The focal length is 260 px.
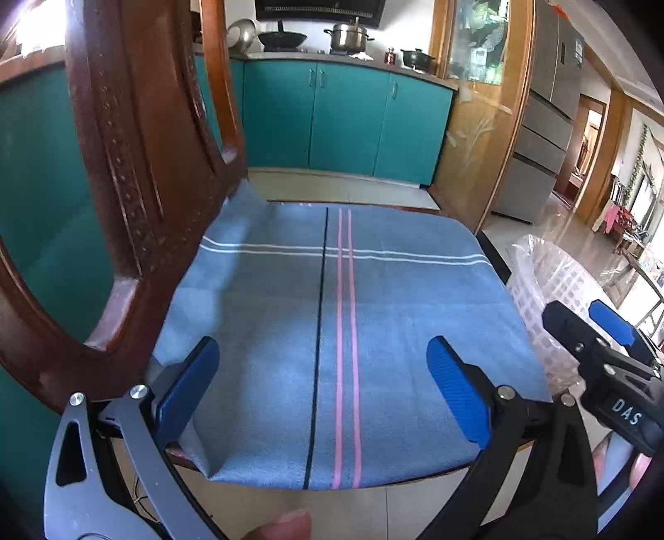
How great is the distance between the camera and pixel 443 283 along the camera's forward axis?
11.91 inches

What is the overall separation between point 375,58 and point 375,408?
2046 mm

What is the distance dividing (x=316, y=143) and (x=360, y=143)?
0.269 metres

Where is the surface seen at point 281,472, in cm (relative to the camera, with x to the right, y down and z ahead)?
(-2.8, 14.1, 13.3)

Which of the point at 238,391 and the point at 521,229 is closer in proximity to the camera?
the point at 238,391

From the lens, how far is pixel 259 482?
126 millimetres

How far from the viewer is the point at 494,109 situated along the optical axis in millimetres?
851

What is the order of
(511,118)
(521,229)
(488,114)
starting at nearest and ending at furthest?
(511,118) → (488,114) → (521,229)

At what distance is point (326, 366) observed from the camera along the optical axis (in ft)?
0.705

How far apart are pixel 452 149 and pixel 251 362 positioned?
1.605 m

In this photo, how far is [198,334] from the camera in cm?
22.4

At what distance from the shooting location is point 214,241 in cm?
33.3

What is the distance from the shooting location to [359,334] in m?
0.244

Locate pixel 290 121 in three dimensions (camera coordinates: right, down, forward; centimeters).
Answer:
(-18.3, -86.5, 132.3)

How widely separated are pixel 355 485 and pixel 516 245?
376 millimetres

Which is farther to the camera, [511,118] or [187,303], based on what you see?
[511,118]

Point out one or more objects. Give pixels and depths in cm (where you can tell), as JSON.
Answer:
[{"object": "blue cloth", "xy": [332, 316], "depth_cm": 25.9}, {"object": "basket", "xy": [552, 274]}]

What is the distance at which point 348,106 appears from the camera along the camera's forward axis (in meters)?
1.264
